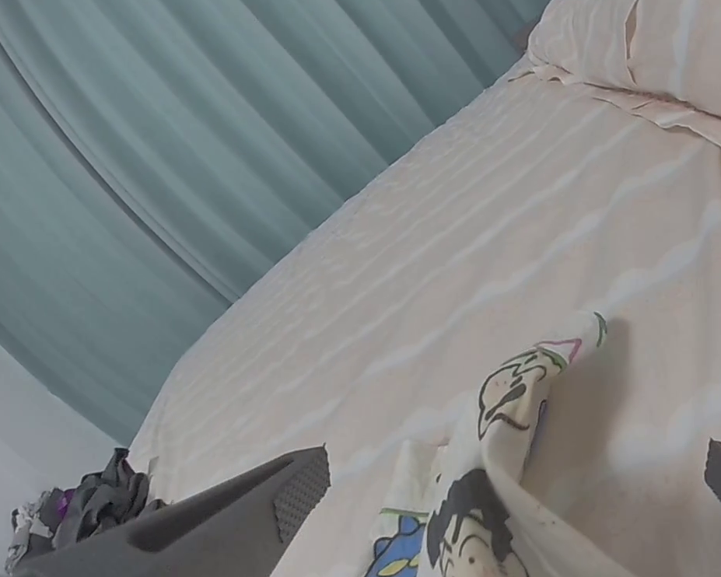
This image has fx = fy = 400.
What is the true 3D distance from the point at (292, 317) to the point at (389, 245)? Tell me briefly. Around 0.220 m.
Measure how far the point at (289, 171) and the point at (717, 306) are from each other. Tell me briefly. Straight line: 1.393 m.
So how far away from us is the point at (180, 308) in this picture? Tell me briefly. Estimated at 1.767 m.
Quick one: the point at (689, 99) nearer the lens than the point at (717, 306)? no
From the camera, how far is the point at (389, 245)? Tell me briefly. Approximately 0.524 m.
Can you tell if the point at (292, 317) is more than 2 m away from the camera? no
